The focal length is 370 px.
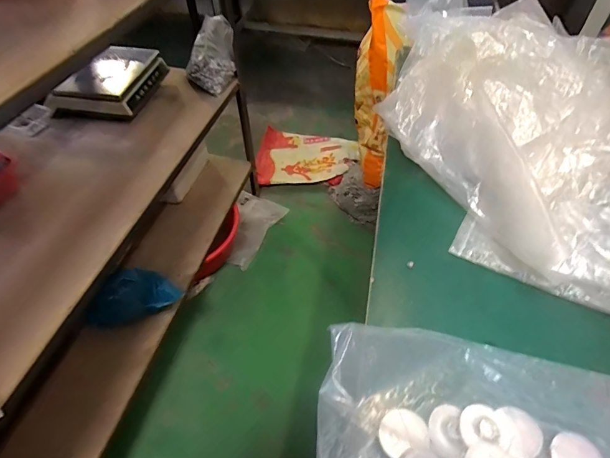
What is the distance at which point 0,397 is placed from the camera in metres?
0.648

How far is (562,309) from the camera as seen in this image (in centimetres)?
57.8

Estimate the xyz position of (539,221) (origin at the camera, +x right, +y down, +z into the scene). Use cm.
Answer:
(35.6, -1.2, 56.8)

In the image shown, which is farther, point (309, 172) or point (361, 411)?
point (309, 172)

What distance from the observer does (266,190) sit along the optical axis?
5.693 ft

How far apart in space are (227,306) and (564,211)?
44.39 inches

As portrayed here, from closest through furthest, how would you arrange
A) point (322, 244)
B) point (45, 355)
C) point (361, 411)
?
point (361, 411) < point (45, 355) < point (322, 244)

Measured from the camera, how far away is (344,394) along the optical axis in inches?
18.26

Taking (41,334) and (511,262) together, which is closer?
(511,262)

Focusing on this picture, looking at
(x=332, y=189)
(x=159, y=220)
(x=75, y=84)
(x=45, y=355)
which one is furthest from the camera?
(x=332, y=189)

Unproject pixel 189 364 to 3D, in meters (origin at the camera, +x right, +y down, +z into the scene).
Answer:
(-0.374, 0.440, 1.211)

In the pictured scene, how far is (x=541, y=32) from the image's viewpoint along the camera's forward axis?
74.8cm

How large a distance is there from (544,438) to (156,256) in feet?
3.713

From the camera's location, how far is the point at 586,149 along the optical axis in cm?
64.4

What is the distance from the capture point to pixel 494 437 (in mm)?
442

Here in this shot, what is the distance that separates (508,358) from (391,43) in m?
1.040

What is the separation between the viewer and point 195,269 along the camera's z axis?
125.4cm

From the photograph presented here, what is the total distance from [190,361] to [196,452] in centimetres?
26.2

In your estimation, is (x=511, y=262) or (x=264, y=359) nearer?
(x=511, y=262)

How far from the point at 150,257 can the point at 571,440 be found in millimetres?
1157

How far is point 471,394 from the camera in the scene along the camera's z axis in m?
0.493

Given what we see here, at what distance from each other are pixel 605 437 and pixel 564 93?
1.876 feet

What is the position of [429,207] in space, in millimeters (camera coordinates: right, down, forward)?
(234, -41, 704)
